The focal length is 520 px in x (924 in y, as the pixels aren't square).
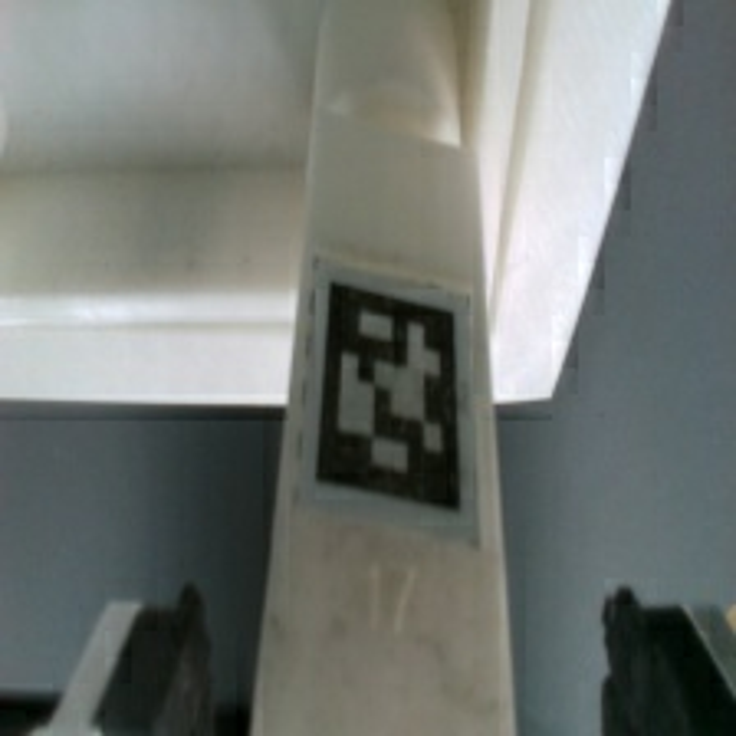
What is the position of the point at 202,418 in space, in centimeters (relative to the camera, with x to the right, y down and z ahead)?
(-7.0, 1.3, 21.1)

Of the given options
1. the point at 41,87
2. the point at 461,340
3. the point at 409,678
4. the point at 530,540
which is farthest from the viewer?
the point at 530,540

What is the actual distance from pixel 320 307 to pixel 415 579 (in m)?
0.029

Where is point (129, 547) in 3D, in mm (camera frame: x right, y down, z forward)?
(-128, 55, 273)

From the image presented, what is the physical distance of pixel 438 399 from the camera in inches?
3.15

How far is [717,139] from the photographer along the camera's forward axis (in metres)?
0.139

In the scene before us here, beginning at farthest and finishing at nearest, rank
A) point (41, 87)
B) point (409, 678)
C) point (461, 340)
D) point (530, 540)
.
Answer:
point (530, 540) → point (41, 87) → point (461, 340) → point (409, 678)

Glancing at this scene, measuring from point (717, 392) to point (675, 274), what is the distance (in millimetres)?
50

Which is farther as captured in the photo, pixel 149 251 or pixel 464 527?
pixel 149 251

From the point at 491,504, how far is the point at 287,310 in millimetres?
71

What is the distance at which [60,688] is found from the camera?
0.401 m

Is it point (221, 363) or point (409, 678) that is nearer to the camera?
point (409, 678)

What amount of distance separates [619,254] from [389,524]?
4.67 inches

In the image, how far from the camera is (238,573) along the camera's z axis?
28.6cm

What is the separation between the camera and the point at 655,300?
0.170m

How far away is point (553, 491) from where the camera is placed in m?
0.233

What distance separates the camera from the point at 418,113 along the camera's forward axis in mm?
103

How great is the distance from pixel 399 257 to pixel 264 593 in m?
0.237

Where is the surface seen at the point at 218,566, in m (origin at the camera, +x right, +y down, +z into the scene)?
(-0.084, 0.063, 0.282)

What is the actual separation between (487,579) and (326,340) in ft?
0.102

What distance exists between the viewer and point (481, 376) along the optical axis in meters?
0.083

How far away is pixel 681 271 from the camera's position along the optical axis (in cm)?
16.3

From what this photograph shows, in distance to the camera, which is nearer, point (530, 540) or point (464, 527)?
point (464, 527)
